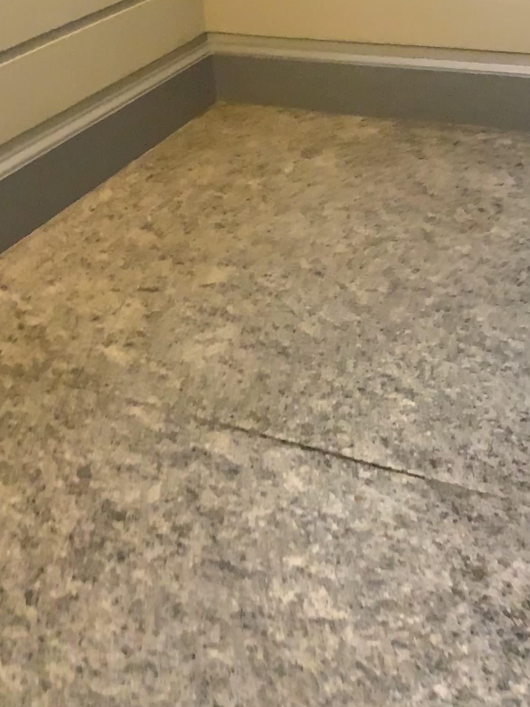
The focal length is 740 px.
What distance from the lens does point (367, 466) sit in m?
1.88

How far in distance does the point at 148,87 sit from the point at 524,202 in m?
1.87

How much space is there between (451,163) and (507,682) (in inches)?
98.5

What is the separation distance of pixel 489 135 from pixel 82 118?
192 cm

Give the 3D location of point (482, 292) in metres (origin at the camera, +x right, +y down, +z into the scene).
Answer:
(0.74, -0.21, 2.49)

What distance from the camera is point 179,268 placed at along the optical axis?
2774 millimetres

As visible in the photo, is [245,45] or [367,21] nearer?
[367,21]

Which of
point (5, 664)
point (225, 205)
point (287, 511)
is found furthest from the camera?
point (225, 205)

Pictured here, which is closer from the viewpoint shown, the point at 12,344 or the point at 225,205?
the point at 12,344

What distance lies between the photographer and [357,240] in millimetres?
2848

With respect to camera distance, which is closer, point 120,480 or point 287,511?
point 287,511

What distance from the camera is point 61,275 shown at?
2789mm

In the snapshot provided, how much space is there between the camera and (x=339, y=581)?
161 centimetres

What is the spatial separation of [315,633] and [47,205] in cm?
224

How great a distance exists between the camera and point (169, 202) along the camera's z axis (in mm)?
3229

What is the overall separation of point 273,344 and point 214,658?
3.51 ft

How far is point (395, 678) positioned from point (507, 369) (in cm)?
105

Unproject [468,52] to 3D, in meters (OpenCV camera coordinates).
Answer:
(0.97, -1.43, 3.52)

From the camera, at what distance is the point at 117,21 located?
3367 millimetres

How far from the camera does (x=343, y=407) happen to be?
207 cm

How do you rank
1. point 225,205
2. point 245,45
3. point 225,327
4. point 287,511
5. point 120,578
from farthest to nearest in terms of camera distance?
point 245,45 → point 225,205 → point 225,327 → point 287,511 → point 120,578

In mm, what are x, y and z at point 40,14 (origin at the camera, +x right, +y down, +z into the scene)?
(-871, -1318, 2928)

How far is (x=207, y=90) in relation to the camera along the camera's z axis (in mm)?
4094
